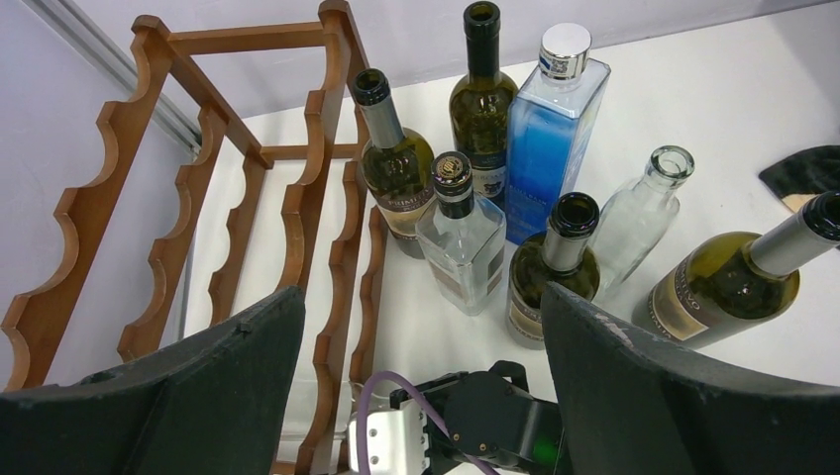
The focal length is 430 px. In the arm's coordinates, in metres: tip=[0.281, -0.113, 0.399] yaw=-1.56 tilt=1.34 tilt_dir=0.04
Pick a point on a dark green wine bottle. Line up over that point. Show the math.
Dark green wine bottle: at (552, 257)
Going straight down, the gripper lands at: (470, 401)
Error right in the image ≈ 0.072 m
Error up in the image ≈ 0.073 m
Image right, in the arm's axes = (cos(yaw), sin(yaw)) = (cos(-1.56), sin(-1.56)) = (0.011, -1.000)
Image up, in the arm's axes = (-sin(yaw), cos(yaw)) = (1.000, 0.011)
Move = error right * image right + error up * image up = 0.072 * (0.011, -1.000) + 0.073 * (1.000, 0.011) = (0.074, -0.071) m
Target = tip + move = (0.281, -0.113) + (0.074, -0.071) = (0.355, -0.184) m
Length of the move = sqrt(0.074^2 + (-0.071)^2) = 0.103 m
Lined up already (within 0.02 m)? 0.103 >= 0.02, so no
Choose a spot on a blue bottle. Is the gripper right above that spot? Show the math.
Blue bottle: at (555, 104)
Going straight down, the gripper lands at: (470, 401)
Error right in the image ≈ 0.084 m
Error up in the image ≈ 0.182 m
Image right, in the arm's axes = (cos(yaw), sin(yaw)) = (cos(-1.56), sin(-1.56)) = (0.011, -1.000)
Image up, in the arm's axes = (-sin(yaw), cos(yaw)) = (1.000, 0.011)
Move = error right * image right + error up * image up = 0.084 * (0.011, -1.000) + 0.182 * (1.000, 0.011) = (0.183, -0.082) m
Target = tip + move = (0.281, -0.113) + (0.183, -0.082) = (0.464, -0.195) m
Length of the move = sqrt(0.183^2 + (-0.082)^2) = 0.201 m
Lined up (within 0.02 m)? 0.201 >= 0.02, so no
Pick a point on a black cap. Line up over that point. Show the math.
Black cap: at (576, 215)
Going straight down, the gripper lands at: (470, 401)
Error right in the image ≈ 0.081 m
Error up in the image ≈ 0.080 m
Image right, in the arm's axes = (cos(yaw), sin(yaw)) = (cos(-1.56), sin(-1.56)) = (0.011, -1.000)
Image up, in the arm's axes = (-sin(yaw), cos(yaw)) = (1.000, 0.011)
Move = error right * image right + error up * image up = 0.081 * (0.011, -1.000) + 0.080 * (1.000, 0.011) = (0.081, -0.080) m
Target = tip + move = (0.281, -0.113) + (0.081, -0.080) = (0.362, -0.193) m
Length of the move = sqrt(0.081^2 + (-0.080)^2) = 0.114 m
Lined up already (within 0.02 m)? 0.114 >= 0.02, so no
